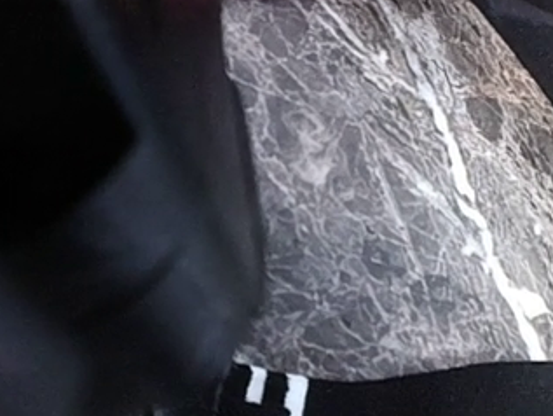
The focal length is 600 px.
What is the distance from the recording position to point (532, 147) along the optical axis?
0.15 m

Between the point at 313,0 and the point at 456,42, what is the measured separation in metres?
0.04

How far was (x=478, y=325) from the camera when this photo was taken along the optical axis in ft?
0.44

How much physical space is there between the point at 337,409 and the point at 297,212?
41mm

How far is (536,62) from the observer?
0.516ft

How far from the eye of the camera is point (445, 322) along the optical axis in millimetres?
131

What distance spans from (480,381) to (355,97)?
70 millimetres

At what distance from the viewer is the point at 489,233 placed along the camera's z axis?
0.460 ft

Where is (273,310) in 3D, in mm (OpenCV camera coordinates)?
(-1, 20, 116)

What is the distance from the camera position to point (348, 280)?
0.405ft

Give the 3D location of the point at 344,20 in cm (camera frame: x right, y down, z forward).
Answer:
(1.6, -4.4, 13.4)

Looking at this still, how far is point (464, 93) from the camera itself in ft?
0.47

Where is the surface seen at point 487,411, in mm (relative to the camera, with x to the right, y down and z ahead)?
(48, 45, 124)

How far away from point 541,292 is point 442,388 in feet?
0.14

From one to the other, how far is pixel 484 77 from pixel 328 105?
49 millimetres

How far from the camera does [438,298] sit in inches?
5.17

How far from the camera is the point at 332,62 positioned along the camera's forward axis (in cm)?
13.1
